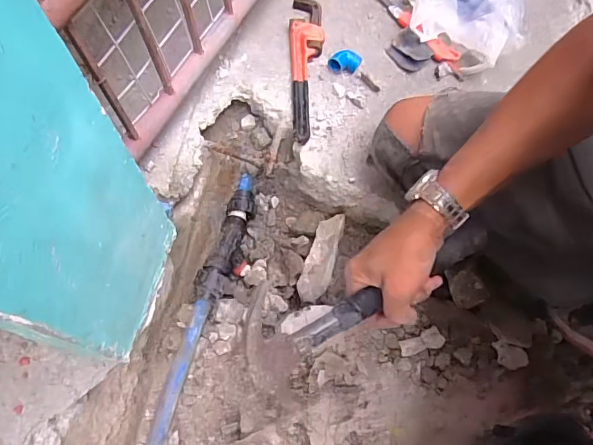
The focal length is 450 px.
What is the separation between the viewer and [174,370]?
1.858ft

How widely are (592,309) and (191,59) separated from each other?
61.8 cm

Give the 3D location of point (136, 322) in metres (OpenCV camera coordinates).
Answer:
(-0.177, 0.110, 0.494)

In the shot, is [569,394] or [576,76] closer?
[576,76]

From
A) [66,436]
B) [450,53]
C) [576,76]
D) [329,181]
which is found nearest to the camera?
[576,76]

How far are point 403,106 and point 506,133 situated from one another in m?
0.20

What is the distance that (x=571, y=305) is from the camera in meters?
0.59

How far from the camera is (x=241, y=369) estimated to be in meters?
0.61

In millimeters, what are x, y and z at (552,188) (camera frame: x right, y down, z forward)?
(259, -34, 454)

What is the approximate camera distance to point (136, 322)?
0.50 metres

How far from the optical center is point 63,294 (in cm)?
35.1

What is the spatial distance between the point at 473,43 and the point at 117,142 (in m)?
0.58

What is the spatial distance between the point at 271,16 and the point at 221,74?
0.437ft

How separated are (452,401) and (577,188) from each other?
11.94 inches

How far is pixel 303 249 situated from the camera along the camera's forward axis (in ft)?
2.25

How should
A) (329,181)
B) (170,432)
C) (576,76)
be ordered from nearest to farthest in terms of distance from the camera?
(576,76) → (170,432) → (329,181)

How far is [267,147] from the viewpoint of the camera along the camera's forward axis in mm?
701

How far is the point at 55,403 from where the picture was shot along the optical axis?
436mm

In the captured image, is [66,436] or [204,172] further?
[204,172]

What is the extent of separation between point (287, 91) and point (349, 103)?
0.10 meters

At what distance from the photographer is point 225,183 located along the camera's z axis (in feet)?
2.31

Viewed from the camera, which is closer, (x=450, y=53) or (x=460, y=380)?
(x=460, y=380)

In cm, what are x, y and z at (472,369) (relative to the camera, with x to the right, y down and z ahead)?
(22.8, 19.0, 58.2)
